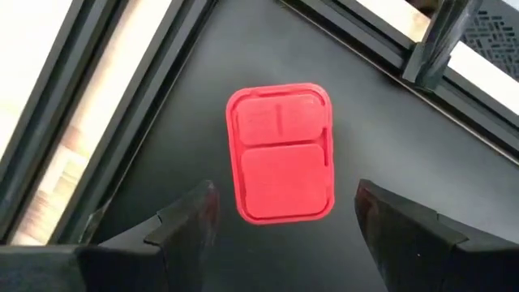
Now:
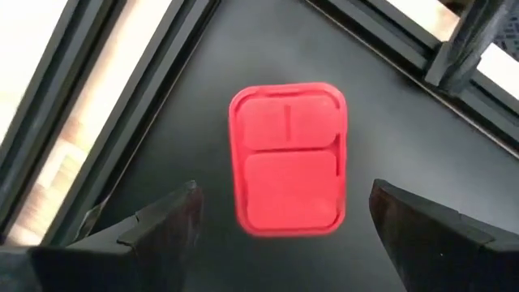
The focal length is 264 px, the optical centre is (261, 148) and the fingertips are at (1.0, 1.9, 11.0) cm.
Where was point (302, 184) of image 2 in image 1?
[294, 174]
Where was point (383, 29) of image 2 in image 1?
[363, 32]
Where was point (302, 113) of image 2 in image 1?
[292, 111]
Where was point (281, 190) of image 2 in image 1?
[276, 180]
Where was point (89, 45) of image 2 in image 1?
[91, 48]
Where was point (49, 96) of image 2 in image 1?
[51, 104]
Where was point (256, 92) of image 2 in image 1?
[250, 93]
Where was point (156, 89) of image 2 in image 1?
[155, 93]
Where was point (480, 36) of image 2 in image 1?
[448, 37]
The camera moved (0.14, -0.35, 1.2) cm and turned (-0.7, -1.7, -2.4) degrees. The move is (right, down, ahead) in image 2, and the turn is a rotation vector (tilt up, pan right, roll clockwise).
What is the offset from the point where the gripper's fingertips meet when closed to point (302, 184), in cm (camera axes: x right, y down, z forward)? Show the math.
Same point in image 1: (294, 174)
Lens distortion: small
Without the rotation = (294, 174) rotated by (0.7, 1.7, 2.4) degrees = (301, 172)
Shift in y = 172 - 184 = -12 px
Pixels from centre = 172 - 148 = 24 px
Depth = (focal length · move down - pixels from centre · move ahead) / shift = (264 · (-0.35) - 24 · 1.2) / (-12) = (-92.4 - 28.8) / (-12) = -121.2 / (-12) = 10.1 cm
Right of the camera = (x - centre x) · depth / focal length = (302 - 261) · 10.1 / 264 = 1.6 cm
Down from the camera = (y - centre y) · depth / focal length = (184 - 148) · 10.1 / 264 = 1.4 cm
Offset = (right, down, depth) - fingertips = (1.6, 1.4, 10.1) - (1.0, 1.9, 11.0) = (0.6, -0.5, -0.9) cm
If I closed now, would that point be between the fingertips? yes
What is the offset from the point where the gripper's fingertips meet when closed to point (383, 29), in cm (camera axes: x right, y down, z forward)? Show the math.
Same point in image 1: (363, 32)
Lens distortion: small
Without the rotation = (363, 32) rotated by (0.7, 1.7, 2.4) degrees = (378, 31)
Shift in x = 378 - 383 = -5 px, too small to triangulate
Estimated depth ≈ 16.1 cm
Right of the camera ≈ 7.5 cm
Down from the camera ≈ -7.4 cm
Offset = (right, down, depth) - fingertips = (7.5, -7.4, 16.1) - (1.0, 1.9, 11.0) = (6.5, -9.3, 5.1) cm
If I closed now, would that point be between the fingertips? no
